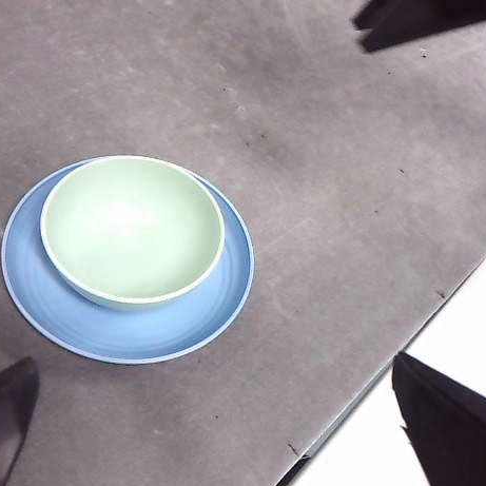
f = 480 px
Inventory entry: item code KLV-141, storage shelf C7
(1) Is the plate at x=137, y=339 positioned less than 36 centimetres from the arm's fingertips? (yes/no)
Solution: Yes.
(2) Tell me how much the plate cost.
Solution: I can't tell the plate's price from the photo.
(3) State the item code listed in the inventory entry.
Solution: KLV-141
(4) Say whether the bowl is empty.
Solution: Yes, the bowl looks empty.
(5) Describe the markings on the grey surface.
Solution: It has a mottled look with small dark specks scattered over it.
